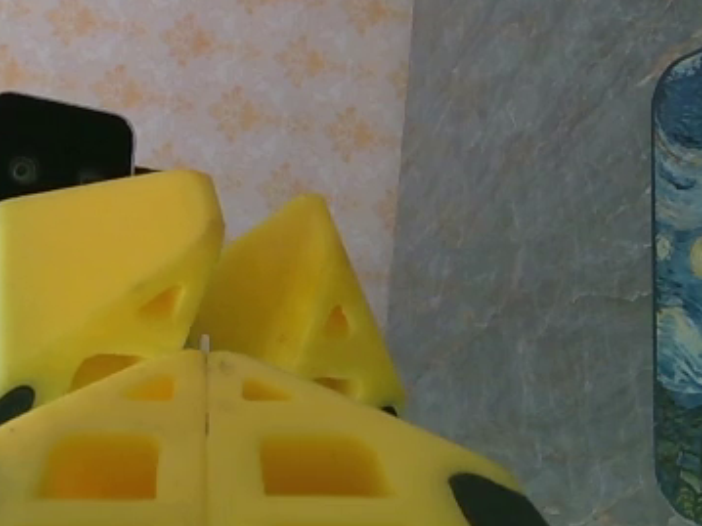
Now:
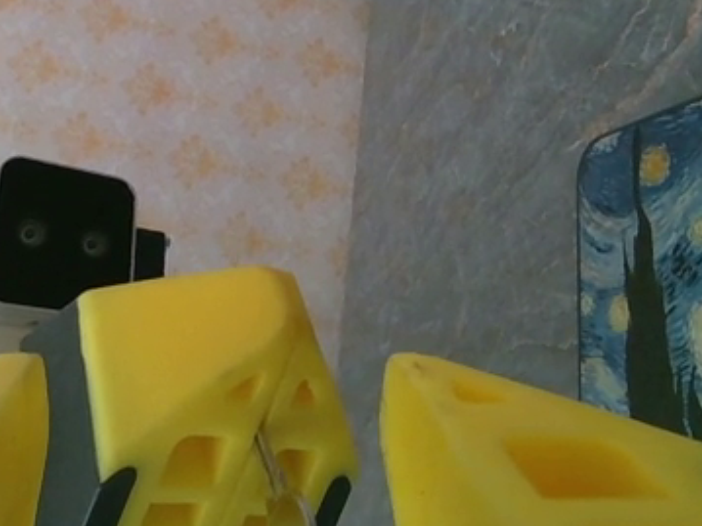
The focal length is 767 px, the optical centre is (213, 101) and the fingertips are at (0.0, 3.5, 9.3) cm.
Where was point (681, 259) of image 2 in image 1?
out of view
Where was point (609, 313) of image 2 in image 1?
[690, 257]
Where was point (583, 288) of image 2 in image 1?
[659, 230]
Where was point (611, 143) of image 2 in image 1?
[693, 65]
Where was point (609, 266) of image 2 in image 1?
[690, 205]
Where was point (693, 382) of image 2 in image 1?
out of view
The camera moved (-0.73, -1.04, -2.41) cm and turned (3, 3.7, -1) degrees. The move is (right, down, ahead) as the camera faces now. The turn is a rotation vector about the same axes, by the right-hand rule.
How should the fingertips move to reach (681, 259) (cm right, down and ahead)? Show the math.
Same point in image 1: out of view, so can't triangulate
Depth ~ 21.4 cm
Right of the camera ~ 13.2 cm
Down from the camera ~ 4.5 cm
From the fingertips = (right, down, depth) - fingertips = (13.2, 4.5, 21.4) - (0.0, 3.5, 9.3) = (13.2, 1.0, 12.1) cm
Would closing now pinch that exact spot? no
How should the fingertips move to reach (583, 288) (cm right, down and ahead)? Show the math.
Same point in image 1: (659, 230)
Lens distortion: small
Corrected for the turn = (659, 230) rotated by (-3, -3.7, 1) degrees = (597, 274)
Parallax in x = 597 - 583 = 14 px
Pixels from centre = 597 - 213 = 384 px
Depth = (focal length * move right - pixels from centre * move ahead) / parallax = (767 * (-0.73) - 384 * (-2.41)) / 14 = (-559.91 - (-925.44)) / 14 = 365.53 / 14 = 26.1 cm
Right of the camera = (x - centre x) * depth / focal length = (583 - 213) * 26.1 / 767 = 12.6 cm
Down from the camera = (y - centre y) * depth / focal length = (288 - 101) * 26.1 / 767 = 6.4 cm
From the fingertips = (right, down, depth) - fingertips = (12.6, 6.4, 26.1) - (0.0, 3.5, 9.3) = (12.6, 2.9, 16.8) cm
Would closing now pinch that exact spot? no
